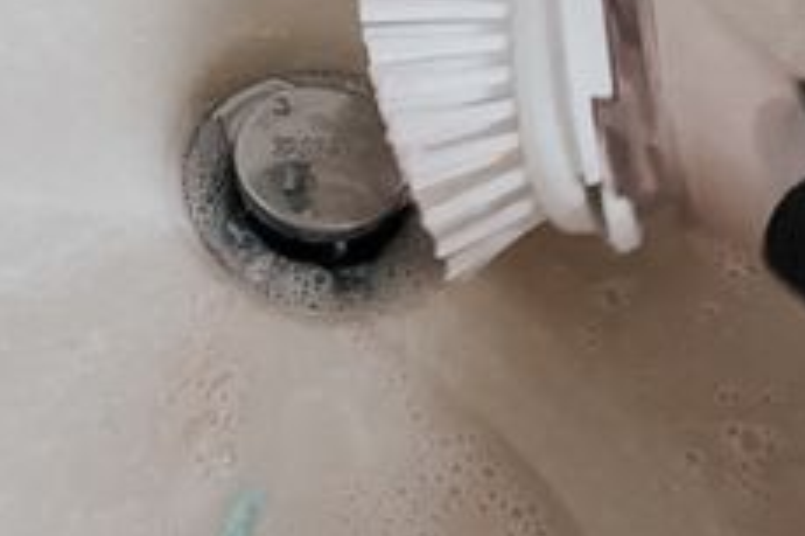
the chrome drain cover z distance from camera: 68.7 centimeters
the brush head z distance from camera: 64.5 centimeters
width of the chrome drain cover: 4.4 centimeters
